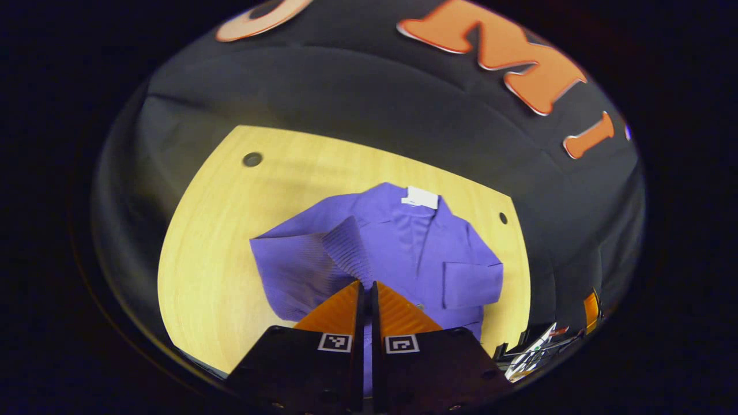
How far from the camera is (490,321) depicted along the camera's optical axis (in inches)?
12.98

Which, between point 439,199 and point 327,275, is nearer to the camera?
point 327,275

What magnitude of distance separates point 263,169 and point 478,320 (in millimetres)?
695

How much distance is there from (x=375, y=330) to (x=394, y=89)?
43.2cm

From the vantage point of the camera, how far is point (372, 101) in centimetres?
35.1

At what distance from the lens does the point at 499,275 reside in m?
0.39

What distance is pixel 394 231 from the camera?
15.66 inches

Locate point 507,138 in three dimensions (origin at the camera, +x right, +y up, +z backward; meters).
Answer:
(0.380, 0.227, -0.362)

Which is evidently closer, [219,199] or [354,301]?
[354,301]

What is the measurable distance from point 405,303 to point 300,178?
397 millimetres

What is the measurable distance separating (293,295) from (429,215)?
1.215ft

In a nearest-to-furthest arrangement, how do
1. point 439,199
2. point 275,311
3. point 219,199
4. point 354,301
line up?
point 354,301 < point 275,311 < point 219,199 < point 439,199

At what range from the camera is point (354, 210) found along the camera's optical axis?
0.40 m

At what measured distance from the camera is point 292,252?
300mm

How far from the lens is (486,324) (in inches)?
12.68

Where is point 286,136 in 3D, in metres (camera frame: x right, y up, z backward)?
(-0.249, 0.257, -0.479)

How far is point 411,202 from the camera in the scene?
460 mm

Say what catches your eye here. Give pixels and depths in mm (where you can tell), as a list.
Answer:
- worktop [202, 242]
- purple jacket [403, 242]: 388 mm
